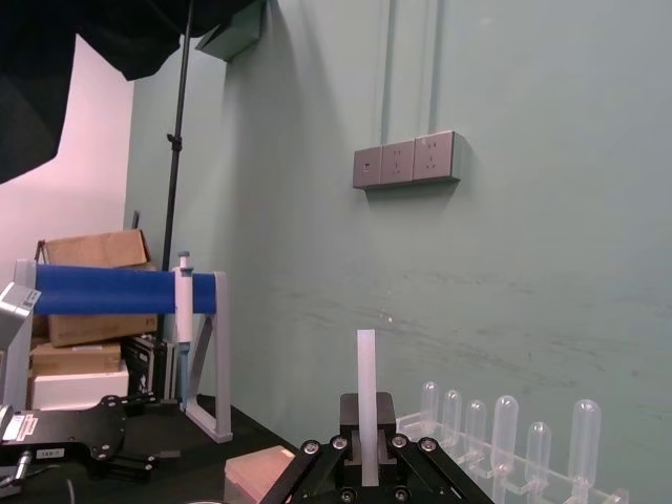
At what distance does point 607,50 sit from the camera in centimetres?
62.2

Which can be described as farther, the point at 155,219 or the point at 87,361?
the point at 155,219

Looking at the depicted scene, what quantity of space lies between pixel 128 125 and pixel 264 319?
1852 mm

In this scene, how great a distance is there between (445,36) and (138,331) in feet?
5.38

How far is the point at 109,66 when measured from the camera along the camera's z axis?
236.5 cm

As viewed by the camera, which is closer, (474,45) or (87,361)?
(474,45)

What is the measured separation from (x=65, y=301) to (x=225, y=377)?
26.9 centimetres

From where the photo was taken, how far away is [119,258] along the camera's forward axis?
1.69 metres

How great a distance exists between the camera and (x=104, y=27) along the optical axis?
3.849ft

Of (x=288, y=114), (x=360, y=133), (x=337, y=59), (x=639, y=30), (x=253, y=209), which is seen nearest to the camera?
(x=639, y=30)

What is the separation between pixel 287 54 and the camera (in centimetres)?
126.0

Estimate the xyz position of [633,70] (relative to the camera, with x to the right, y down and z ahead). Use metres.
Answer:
(0.426, -0.273, 0.595)

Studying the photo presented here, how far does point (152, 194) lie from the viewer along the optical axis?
6.981ft

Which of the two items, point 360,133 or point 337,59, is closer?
point 360,133

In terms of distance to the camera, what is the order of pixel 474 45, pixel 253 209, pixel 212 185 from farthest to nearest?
pixel 212 185, pixel 253 209, pixel 474 45

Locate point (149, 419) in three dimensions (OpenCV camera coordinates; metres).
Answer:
(-0.339, 0.286, 0.729)

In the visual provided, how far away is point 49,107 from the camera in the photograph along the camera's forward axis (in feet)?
3.76

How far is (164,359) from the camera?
4.720ft

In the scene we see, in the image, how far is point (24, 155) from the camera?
1096mm

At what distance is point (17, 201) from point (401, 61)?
7.161ft

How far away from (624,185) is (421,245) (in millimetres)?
363

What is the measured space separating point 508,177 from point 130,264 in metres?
1.54

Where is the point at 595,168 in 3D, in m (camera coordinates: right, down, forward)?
(0.389, -0.137, 0.623)
